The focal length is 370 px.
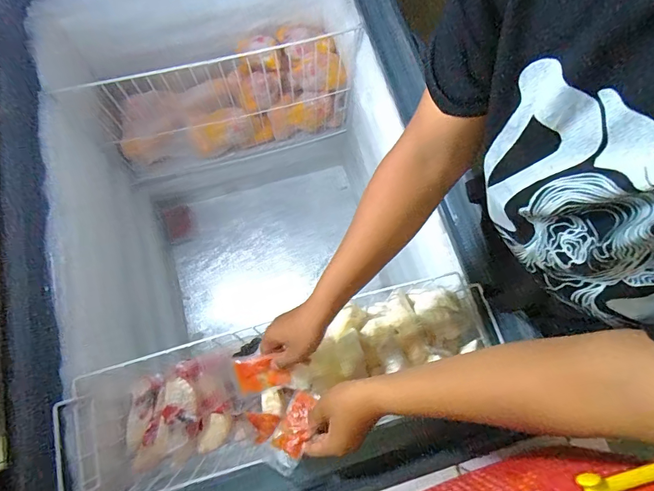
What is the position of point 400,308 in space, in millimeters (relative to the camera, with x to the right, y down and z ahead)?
(131, 112, 671)

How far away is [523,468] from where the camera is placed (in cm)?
43.7

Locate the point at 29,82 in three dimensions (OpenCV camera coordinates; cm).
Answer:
(-76.8, -41.9, 92.8)

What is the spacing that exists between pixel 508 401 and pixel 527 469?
0.393 ft

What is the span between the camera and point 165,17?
3.047 ft

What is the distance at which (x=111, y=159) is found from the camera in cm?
107.5

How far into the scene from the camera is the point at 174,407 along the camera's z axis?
670 millimetres

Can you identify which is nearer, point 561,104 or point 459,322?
point 561,104

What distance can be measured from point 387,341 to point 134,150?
939 mm

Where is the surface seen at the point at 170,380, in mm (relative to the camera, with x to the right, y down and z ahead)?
(-296, 252, 696)

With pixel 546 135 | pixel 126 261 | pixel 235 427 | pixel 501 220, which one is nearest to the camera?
pixel 546 135

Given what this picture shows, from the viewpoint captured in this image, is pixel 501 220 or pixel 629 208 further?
pixel 501 220

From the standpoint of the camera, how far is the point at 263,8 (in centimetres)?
100.8

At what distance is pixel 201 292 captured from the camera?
1350 mm

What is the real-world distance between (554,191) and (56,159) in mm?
1151

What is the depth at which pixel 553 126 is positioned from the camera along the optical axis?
0.871 feet

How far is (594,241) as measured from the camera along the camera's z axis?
1.006 ft

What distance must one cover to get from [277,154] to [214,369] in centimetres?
76.1

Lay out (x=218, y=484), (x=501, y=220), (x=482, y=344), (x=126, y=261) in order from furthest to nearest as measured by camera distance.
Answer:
(x=126, y=261)
(x=482, y=344)
(x=218, y=484)
(x=501, y=220)

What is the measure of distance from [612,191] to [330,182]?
1268 mm

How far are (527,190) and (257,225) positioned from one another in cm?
118.5

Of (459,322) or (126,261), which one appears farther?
(126,261)

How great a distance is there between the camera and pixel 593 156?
0.255m
